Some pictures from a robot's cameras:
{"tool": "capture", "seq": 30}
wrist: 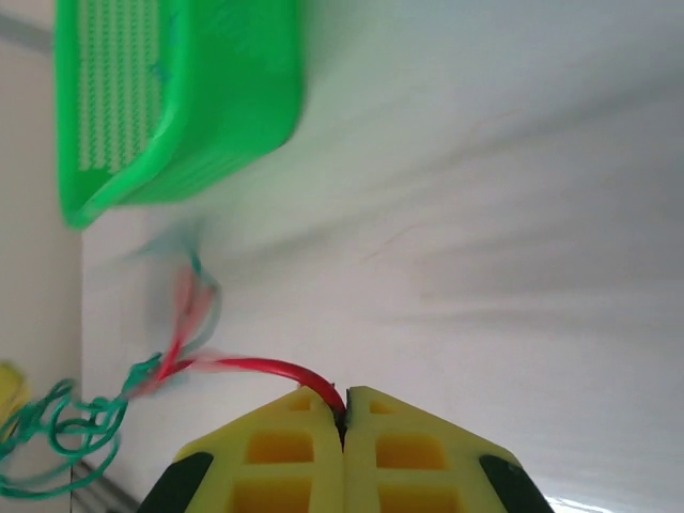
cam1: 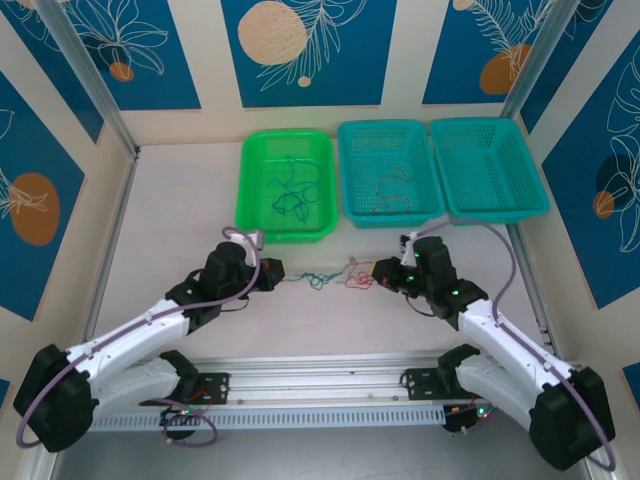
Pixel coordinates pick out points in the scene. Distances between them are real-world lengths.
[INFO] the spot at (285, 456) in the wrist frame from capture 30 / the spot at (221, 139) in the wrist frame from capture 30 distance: 20.9 cm
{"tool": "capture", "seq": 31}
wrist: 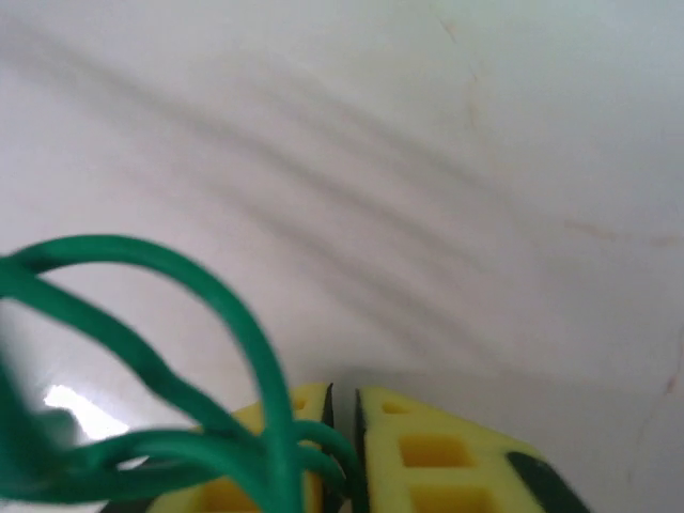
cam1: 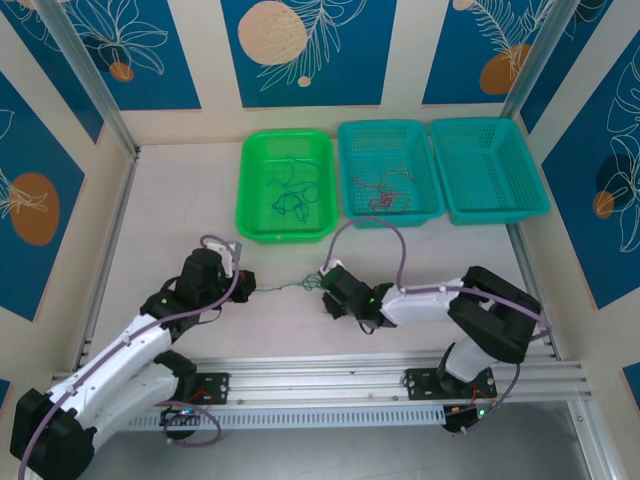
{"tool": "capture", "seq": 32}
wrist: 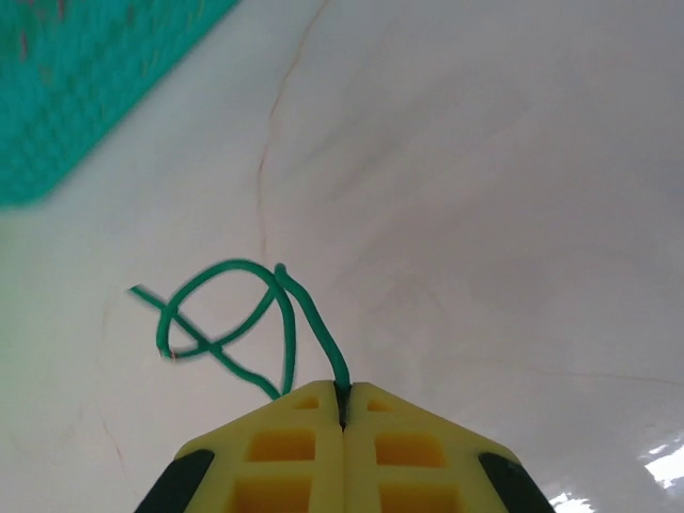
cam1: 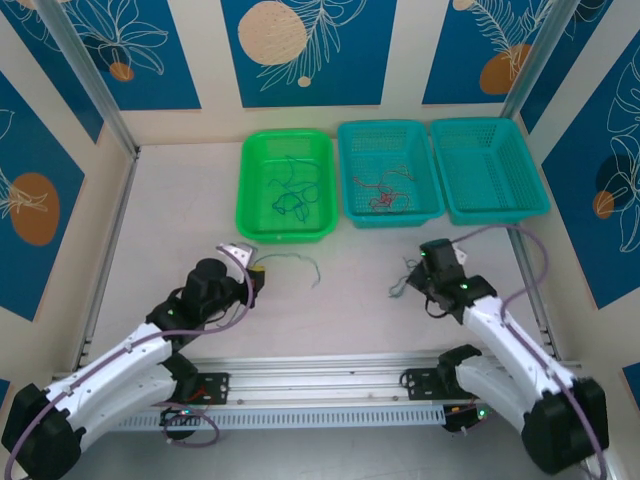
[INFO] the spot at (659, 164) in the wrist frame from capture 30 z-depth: 13.8 cm
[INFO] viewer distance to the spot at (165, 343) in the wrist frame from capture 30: 42.8 cm
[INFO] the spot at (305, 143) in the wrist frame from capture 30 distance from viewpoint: 27.4 cm
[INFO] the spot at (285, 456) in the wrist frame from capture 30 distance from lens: 7.3 cm
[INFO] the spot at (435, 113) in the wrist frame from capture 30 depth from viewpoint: 20.2 cm
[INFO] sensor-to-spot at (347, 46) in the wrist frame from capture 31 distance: 11.6 cm
